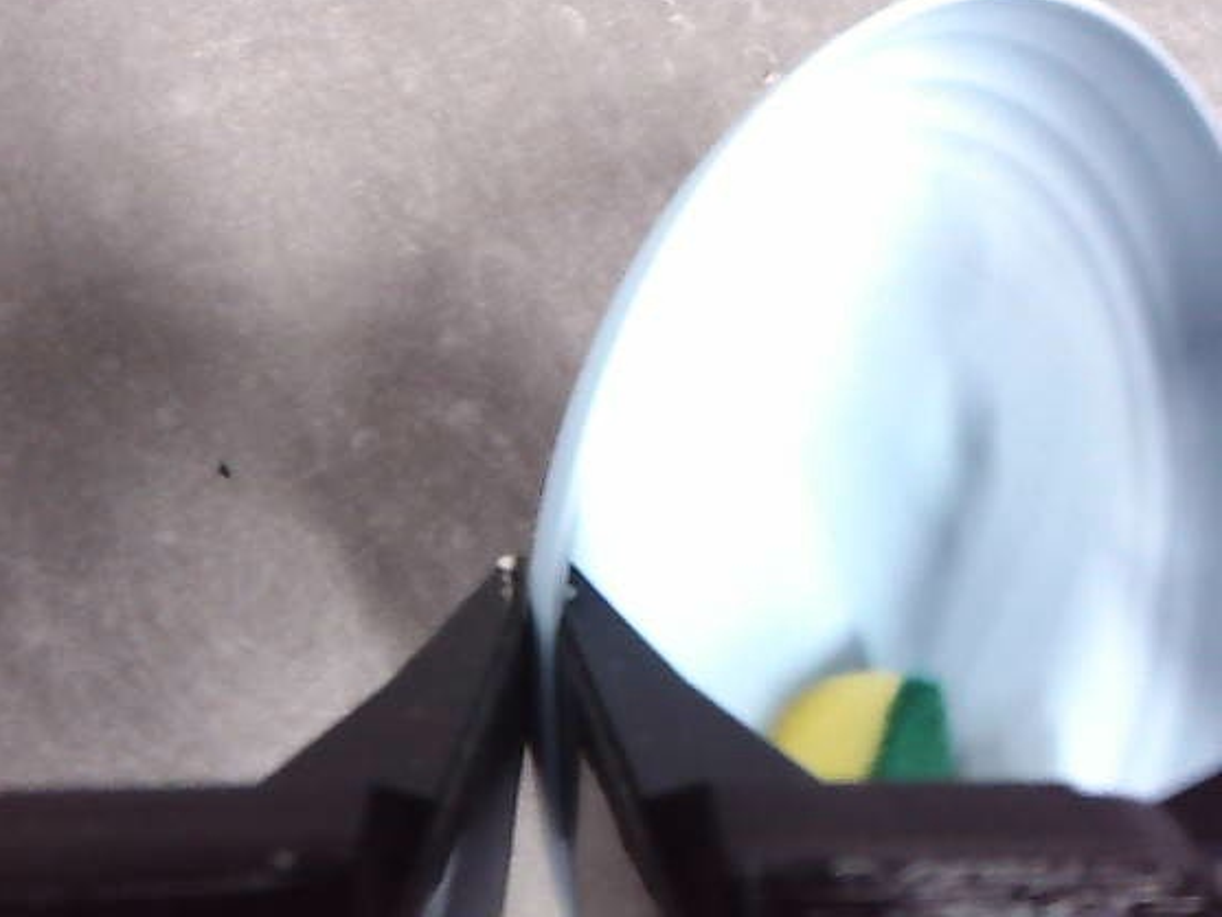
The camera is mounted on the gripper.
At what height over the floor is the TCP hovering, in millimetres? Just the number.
123
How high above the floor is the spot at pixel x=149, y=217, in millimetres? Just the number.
0
